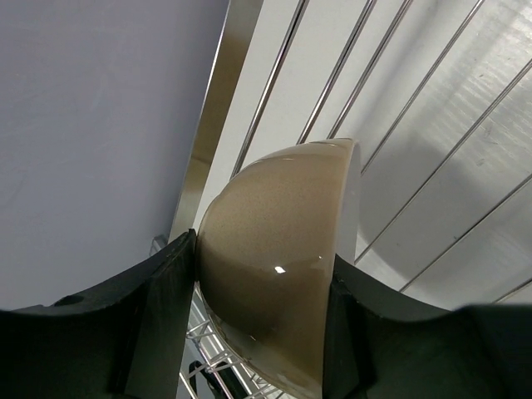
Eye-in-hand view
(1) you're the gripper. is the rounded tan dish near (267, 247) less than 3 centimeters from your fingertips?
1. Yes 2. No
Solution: 2
